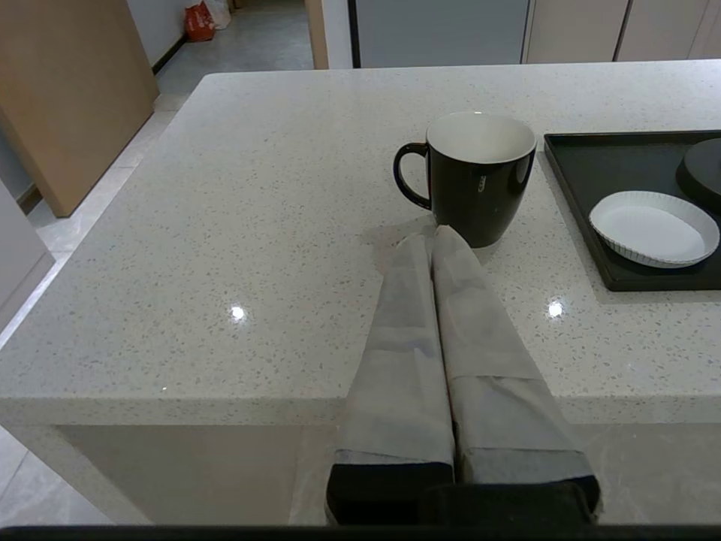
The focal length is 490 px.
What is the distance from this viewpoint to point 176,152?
62.0cm

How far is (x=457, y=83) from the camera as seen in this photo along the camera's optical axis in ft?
2.416

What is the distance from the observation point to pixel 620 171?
0.526 meters

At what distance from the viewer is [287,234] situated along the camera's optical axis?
48.6 cm

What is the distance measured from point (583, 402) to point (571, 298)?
9.7cm

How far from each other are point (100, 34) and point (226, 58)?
4.423ft

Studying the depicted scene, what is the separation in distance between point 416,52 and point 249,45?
7.706 feet

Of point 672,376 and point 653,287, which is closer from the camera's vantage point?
point 672,376

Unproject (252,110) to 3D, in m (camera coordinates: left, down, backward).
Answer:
(0.150, -0.226, -0.705)

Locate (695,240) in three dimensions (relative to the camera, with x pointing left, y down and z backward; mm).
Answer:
(-304, -27, -426)

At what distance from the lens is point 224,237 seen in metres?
0.488

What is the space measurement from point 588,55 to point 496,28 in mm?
386

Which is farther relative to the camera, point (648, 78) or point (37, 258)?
point (37, 258)

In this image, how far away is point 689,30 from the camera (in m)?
1.766

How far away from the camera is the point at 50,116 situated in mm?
2066

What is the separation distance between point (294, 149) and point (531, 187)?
289 millimetres

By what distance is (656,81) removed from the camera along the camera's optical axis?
2.290ft

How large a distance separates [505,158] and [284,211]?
8.96 inches

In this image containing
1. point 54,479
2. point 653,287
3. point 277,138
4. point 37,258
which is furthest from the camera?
point 37,258

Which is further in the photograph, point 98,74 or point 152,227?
point 98,74

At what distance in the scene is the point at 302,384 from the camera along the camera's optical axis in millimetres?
357

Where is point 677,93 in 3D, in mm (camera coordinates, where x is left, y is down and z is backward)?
(-447, -249, -663)

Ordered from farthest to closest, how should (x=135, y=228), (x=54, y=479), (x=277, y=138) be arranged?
1. (x=54, y=479)
2. (x=277, y=138)
3. (x=135, y=228)
